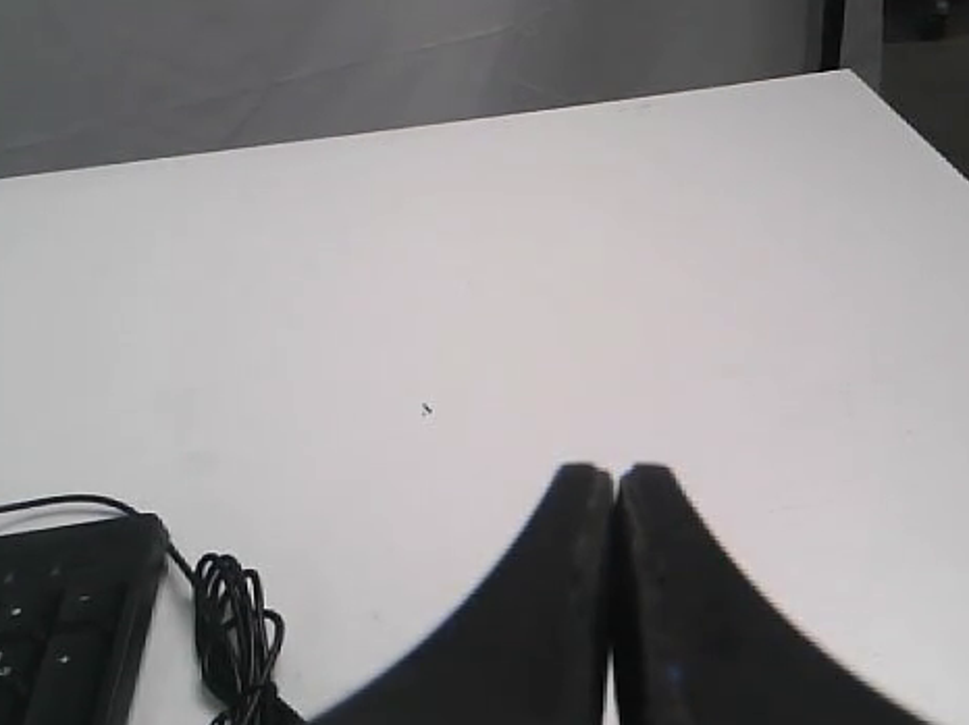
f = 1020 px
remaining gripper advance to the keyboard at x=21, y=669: 0.158 m.
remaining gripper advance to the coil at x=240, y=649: 0.176 m.
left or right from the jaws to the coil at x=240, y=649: Left.
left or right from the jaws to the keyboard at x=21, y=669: Left.
